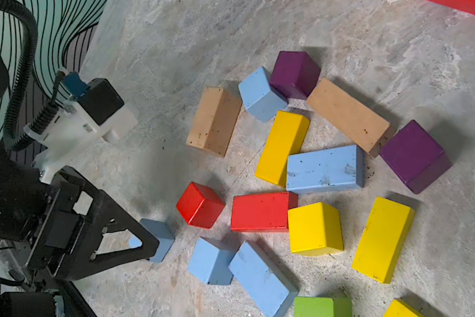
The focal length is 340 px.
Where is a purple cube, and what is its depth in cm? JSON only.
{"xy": [412, 153], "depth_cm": 21.6}
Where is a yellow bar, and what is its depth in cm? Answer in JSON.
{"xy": [290, 126], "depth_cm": 29.5}
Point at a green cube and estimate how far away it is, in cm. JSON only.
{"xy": [324, 316], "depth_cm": 22.3}
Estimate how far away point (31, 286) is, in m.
0.480
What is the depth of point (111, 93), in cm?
30.1
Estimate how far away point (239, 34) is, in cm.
38.2
